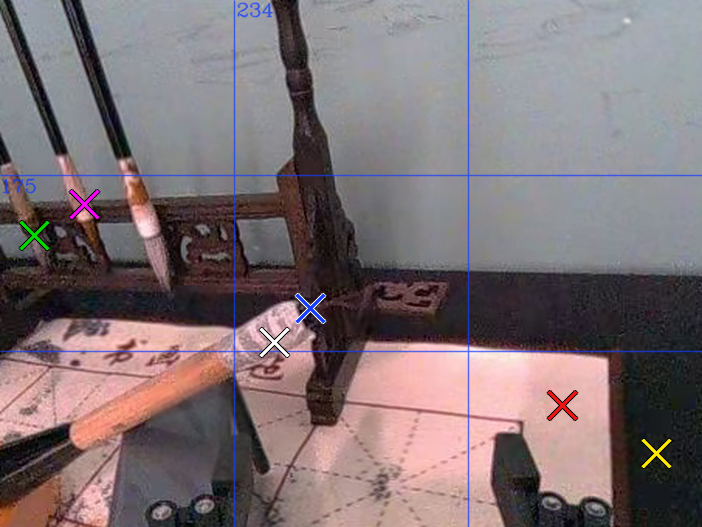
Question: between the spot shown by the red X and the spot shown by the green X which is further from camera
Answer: spot shown by the green X

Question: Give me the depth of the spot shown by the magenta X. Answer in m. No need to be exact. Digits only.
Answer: 0.33

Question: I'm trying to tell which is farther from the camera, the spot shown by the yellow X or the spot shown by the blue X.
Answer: spot shown by the yellow X

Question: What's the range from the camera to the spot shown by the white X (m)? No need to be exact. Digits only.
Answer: 0.19

